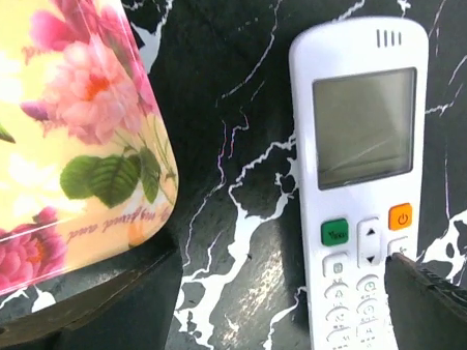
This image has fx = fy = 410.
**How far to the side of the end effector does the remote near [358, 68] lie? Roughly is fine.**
24 millimeters to the right

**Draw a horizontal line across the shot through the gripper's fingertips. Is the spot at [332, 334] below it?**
yes

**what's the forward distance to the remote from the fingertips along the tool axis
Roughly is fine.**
30 millimeters

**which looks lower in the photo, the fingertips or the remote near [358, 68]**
the fingertips

